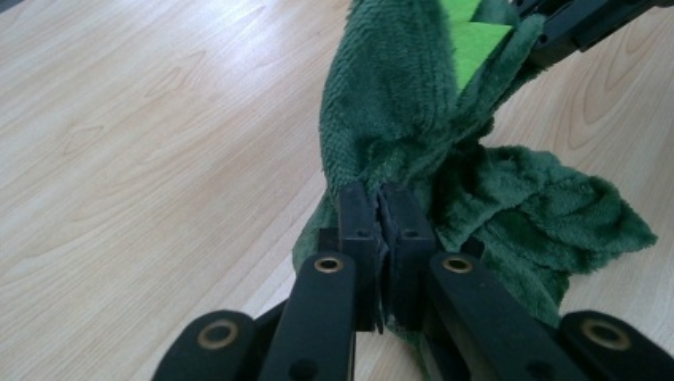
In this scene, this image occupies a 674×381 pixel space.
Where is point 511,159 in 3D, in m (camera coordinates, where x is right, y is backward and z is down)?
(0.103, -0.204, -0.019)

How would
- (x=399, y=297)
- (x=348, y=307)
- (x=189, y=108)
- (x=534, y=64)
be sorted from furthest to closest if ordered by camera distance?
(x=189, y=108) > (x=534, y=64) > (x=399, y=297) > (x=348, y=307)

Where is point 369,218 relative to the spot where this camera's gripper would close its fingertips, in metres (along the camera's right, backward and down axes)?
(-0.001, 0.027, -0.001)

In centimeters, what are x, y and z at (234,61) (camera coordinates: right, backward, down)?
(-8.3, -27.8, -10.5)

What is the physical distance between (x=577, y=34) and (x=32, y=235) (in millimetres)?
305

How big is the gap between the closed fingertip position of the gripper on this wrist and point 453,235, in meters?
0.086

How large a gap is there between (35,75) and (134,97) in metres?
0.091

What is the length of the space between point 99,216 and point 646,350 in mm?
259

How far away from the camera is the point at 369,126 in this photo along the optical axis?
10.7 centimetres

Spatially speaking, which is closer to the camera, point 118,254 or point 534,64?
point 534,64

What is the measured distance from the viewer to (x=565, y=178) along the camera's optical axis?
0.189m

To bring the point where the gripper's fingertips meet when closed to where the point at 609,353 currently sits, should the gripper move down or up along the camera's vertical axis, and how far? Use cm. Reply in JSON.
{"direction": "down", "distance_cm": 1.7}

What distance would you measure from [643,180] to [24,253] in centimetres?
38.9

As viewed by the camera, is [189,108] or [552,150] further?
[189,108]

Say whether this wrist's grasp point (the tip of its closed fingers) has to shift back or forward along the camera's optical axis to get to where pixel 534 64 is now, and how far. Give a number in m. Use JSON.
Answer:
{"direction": "forward", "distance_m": 0.027}

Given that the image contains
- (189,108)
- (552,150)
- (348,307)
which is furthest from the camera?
(189,108)

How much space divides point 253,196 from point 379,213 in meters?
0.140

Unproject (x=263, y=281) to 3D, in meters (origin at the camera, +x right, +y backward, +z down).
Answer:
(-0.042, -0.197, 0.052)

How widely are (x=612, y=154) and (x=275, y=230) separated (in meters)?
0.228

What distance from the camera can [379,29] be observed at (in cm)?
9.2

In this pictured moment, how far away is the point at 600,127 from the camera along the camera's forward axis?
0.785 ft

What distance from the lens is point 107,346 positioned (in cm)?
18.3

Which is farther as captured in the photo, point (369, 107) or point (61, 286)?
point (61, 286)

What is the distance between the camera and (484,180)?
0.193m

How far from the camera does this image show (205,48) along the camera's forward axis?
0.936 ft

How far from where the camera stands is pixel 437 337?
0.238ft

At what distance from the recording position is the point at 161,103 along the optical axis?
0.259 metres
